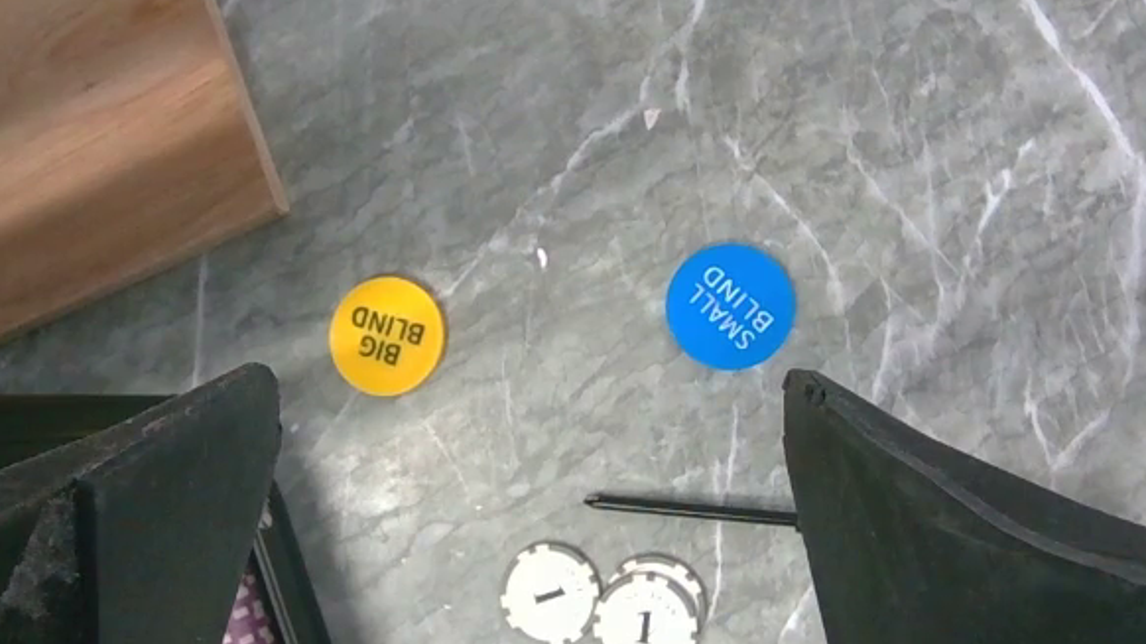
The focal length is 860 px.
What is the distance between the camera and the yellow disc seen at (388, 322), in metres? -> 0.362 metres
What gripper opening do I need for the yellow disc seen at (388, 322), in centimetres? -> 5.0 centimetres
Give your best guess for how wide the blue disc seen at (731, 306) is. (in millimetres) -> 50 millimetres
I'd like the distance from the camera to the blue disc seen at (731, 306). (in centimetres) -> 34.0 centimetres
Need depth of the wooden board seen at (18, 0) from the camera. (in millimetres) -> 402 millimetres
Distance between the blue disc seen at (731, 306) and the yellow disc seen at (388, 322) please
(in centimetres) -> 14.2 centimetres
